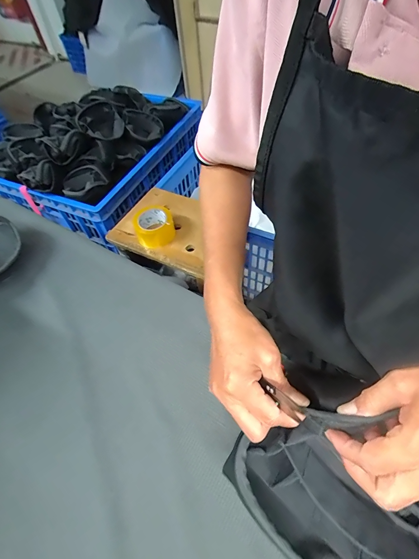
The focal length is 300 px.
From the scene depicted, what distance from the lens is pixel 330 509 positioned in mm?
232

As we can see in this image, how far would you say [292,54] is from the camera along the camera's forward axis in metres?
0.168

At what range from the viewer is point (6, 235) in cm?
49.7

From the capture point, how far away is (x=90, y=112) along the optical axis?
3.655 ft

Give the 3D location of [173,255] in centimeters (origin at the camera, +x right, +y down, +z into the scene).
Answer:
(-9.7, -6.6, 80.9)

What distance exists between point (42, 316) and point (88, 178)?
31.42 inches

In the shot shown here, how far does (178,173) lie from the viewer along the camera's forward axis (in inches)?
45.73

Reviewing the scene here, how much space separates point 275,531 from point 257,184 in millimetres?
261

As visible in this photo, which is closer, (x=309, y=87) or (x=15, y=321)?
(x=309, y=87)

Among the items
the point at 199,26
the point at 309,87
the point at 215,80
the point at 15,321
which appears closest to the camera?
the point at 309,87

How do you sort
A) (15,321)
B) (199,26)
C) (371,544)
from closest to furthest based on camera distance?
(371,544), (15,321), (199,26)

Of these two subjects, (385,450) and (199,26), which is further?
(199,26)

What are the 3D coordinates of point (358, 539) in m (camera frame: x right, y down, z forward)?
(0.110, 0.192, 0.221)

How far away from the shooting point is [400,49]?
13.4 centimetres

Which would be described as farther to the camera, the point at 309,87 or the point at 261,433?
the point at 261,433

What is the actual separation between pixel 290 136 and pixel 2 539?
525 mm

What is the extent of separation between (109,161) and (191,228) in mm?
511

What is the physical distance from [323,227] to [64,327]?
1.358 ft

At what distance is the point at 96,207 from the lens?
1043mm

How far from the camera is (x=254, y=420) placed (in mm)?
240

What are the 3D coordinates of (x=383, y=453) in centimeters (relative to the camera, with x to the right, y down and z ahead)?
(10.9, 10.9, 18.7)

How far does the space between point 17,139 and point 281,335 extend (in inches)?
61.58

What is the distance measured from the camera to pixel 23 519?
0.373m
